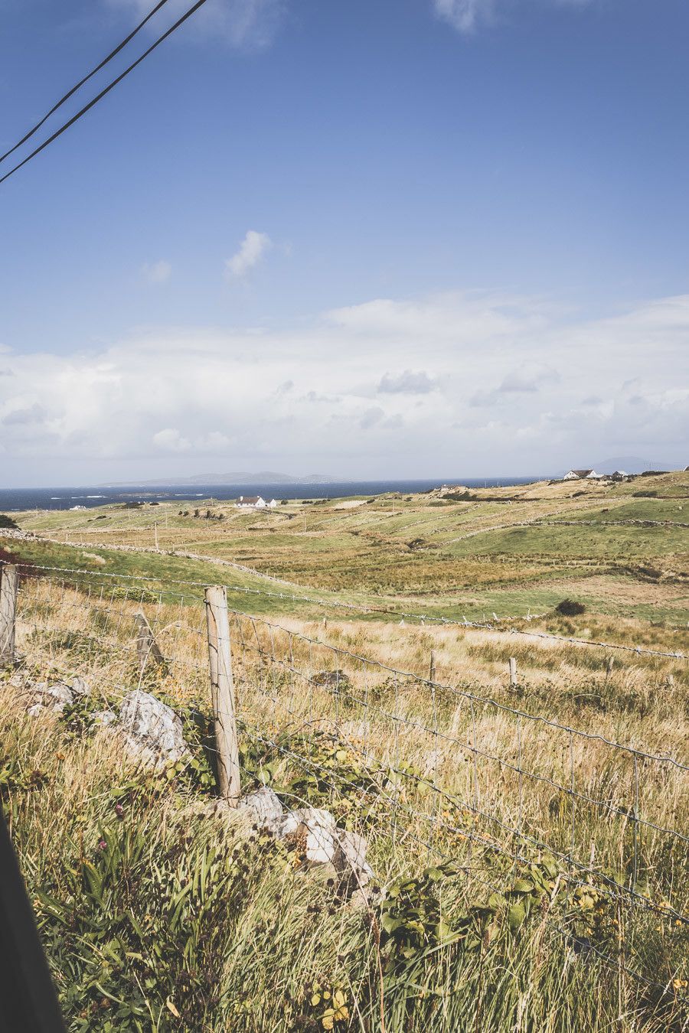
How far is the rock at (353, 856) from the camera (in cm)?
352.3
